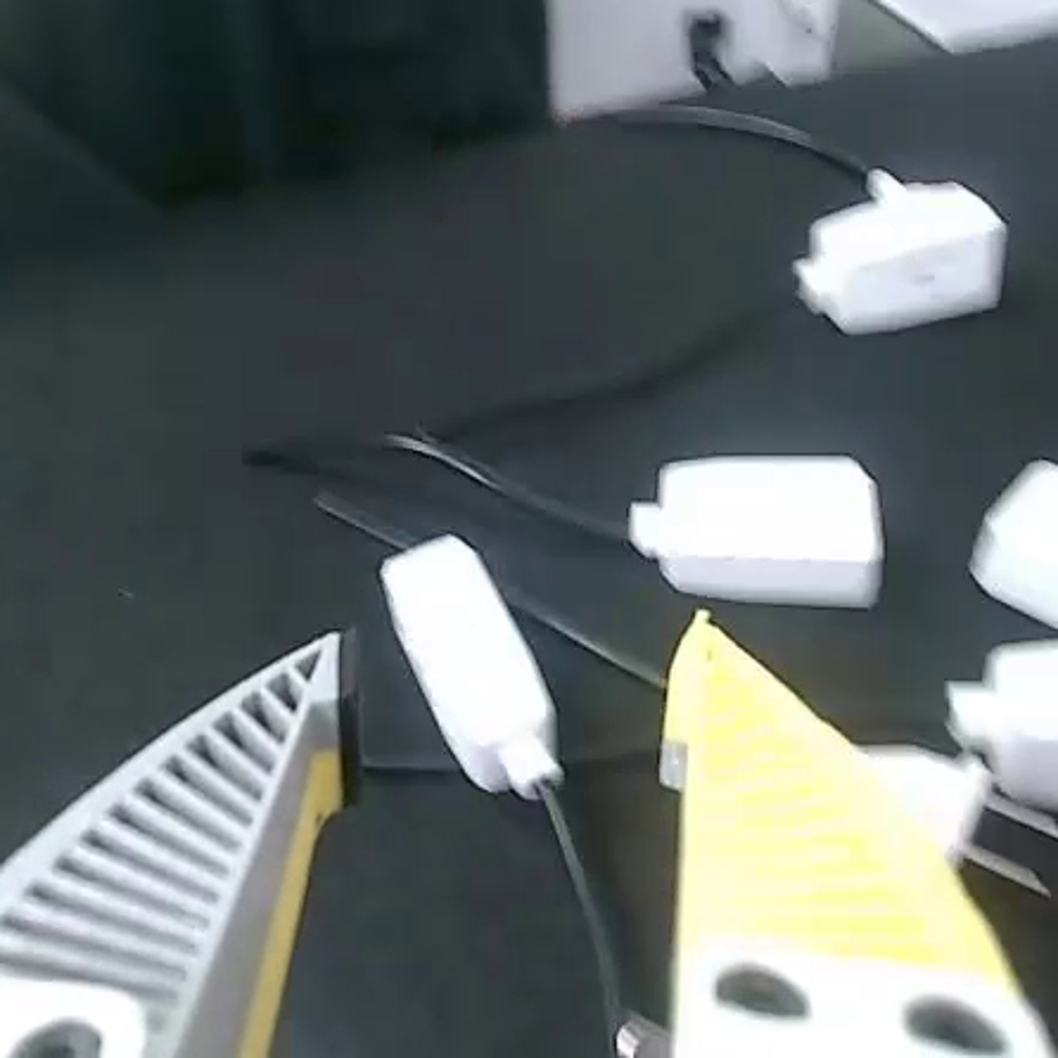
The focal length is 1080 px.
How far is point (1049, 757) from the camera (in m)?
0.21
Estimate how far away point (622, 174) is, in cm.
43.4
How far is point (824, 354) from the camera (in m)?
0.34
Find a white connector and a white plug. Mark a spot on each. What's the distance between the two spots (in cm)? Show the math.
White connector: pixel (466, 648), depth ≈ 23.7 cm
White plug: pixel (914, 257), depth ≈ 33.0 cm
Offset in the image plane ≈ 17.6 cm
Depth offset = 33.0 - 23.7 = 9.3 cm
Distance = √(offset in the image plane² + depth offset²) = √(17.6² + 9.3²) = 19.9 cm
